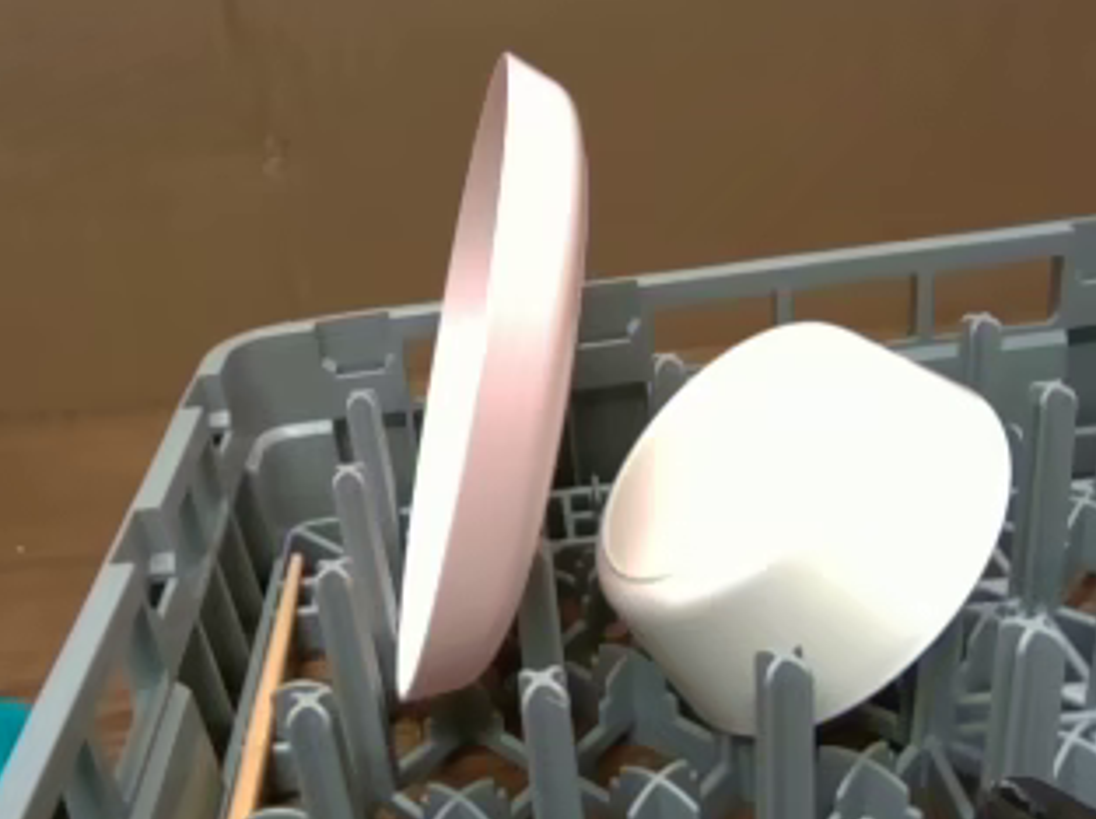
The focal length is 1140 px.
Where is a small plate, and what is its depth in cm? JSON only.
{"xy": [495, 404], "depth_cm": 24.2}
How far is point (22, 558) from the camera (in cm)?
52.4
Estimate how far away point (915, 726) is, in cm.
30.3
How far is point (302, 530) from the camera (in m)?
0.46
